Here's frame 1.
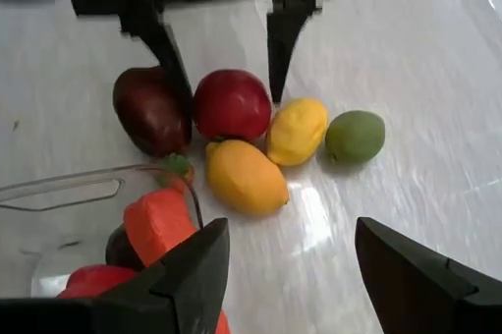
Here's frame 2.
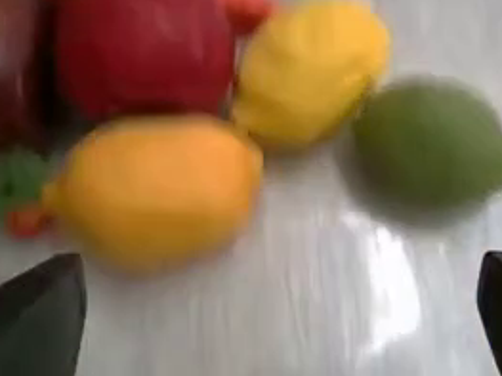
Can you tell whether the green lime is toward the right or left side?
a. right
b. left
a
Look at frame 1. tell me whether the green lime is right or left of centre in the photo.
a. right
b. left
a
